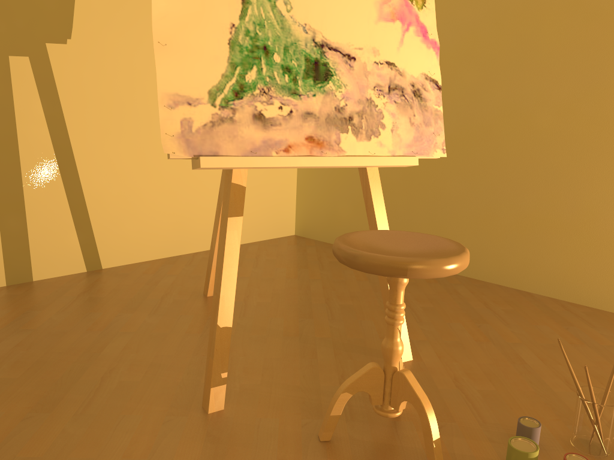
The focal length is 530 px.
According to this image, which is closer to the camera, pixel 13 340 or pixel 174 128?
pixel 174 128

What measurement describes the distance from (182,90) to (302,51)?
42 cm

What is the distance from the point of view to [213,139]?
1487 mm

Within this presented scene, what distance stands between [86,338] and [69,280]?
80cm

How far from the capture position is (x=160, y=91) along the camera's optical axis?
1.41 meters

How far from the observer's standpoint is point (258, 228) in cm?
374

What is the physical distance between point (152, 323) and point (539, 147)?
2.06 meters

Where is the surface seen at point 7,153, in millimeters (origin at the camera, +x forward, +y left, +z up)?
(2499, 1408, 359)

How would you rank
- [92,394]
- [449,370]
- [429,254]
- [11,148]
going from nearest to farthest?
1. [429,254]
2. [92,394]
3. [449,370]
4. [11,148]

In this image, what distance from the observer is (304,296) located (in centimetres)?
261

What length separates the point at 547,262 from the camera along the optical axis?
2.75 m

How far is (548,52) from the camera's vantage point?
2.63 m

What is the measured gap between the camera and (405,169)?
10.8ft

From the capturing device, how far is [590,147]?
2551 millimetres

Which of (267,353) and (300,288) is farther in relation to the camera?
(300,288)

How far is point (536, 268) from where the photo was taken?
2797 millimetres

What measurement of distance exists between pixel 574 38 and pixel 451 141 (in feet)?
2.58

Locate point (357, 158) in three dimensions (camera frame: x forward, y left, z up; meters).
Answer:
(1.73, -0.16, 0.23)

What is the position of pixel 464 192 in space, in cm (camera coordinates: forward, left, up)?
(303, -90, 21)

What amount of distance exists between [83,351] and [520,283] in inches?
85.8

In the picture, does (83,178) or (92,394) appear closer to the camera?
(92,394)

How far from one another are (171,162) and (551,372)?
7.47ft

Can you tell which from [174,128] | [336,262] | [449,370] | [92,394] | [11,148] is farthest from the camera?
[336,262]
